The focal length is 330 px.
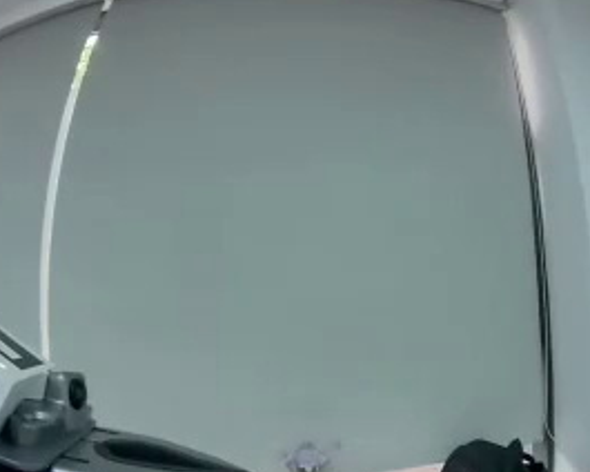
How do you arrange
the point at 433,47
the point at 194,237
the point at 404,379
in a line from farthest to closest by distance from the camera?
the point at 433,47, the point at 194,237, the point at 404,379

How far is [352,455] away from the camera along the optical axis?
90.2 cm

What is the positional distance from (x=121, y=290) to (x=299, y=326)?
0.584m

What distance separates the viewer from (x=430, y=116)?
1.186 meters

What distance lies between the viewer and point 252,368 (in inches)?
39.48

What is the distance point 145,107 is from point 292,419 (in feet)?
3.827

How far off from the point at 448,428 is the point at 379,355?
35.3 cm

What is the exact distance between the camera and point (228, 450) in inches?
37.10

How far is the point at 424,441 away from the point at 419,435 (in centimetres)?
3.0

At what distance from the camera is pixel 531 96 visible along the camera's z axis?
1160 millimetres

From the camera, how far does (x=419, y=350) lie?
3.185 ft

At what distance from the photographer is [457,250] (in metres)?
1.049

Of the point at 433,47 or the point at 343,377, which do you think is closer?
the point at 343,377

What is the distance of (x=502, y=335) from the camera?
0.958m

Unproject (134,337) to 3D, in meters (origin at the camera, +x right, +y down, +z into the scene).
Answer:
(-0.516, 0.287, 1.061)

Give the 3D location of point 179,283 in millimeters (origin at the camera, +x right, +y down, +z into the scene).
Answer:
(-361, 135, 1089)

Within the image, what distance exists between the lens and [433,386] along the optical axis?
0.935 meters

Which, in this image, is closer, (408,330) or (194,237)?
(408,330)

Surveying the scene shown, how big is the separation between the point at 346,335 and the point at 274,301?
24.1cm

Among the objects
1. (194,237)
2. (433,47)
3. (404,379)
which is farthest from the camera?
(433,47)

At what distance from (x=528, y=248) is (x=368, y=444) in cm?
91.0

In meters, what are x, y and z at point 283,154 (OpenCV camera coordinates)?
(-0.041, -0.265, 1.171)
